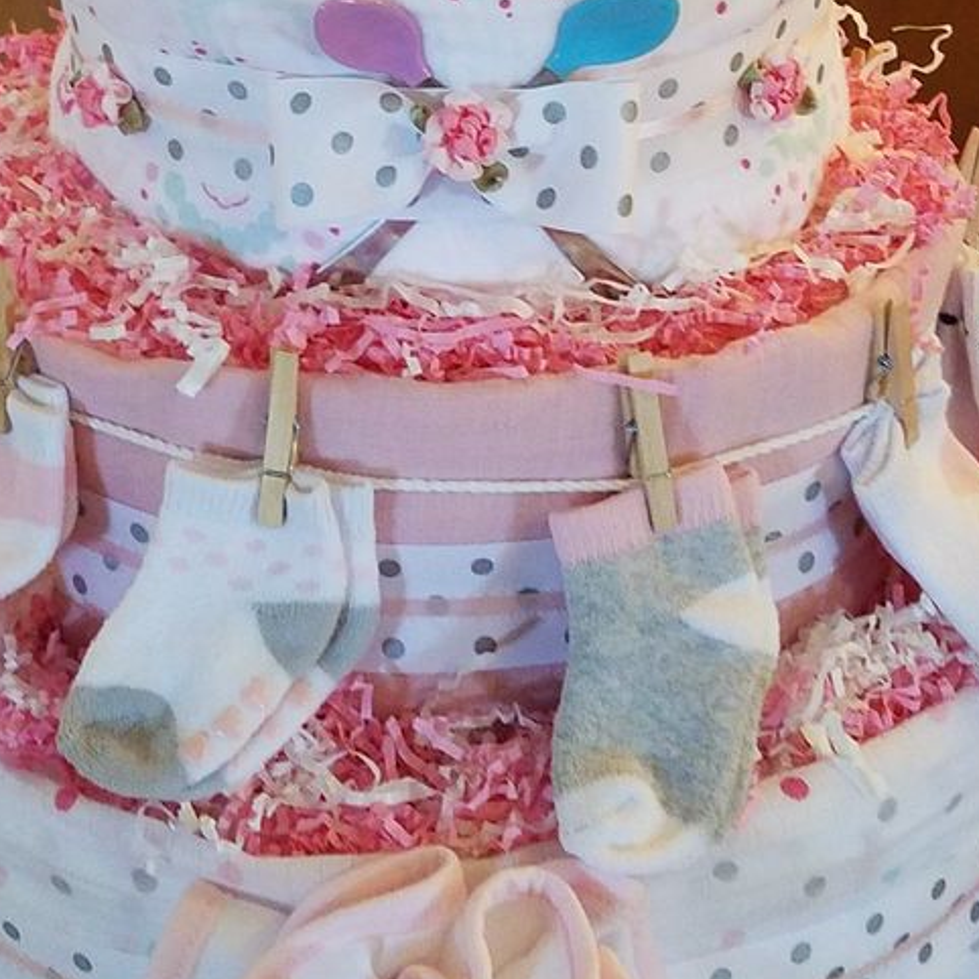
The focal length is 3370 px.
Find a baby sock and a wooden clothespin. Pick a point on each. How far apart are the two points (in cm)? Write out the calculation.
Baby sock: at (659, 675), depth ≈ 89.5 cm
Wooden clothespin: at (279, 439), depth ≈ 90.1 cm
Offset across the image ≈ 11.9 cm
Depth offset = 90.1 - 89.5 = 0.6 cm
Straight-line distance = √(offset across the image² + depth offset²) = √(11.9² + 0.6²) = 11.9 cm
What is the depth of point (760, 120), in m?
0.943
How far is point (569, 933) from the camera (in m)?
0.883
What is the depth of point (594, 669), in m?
0.897
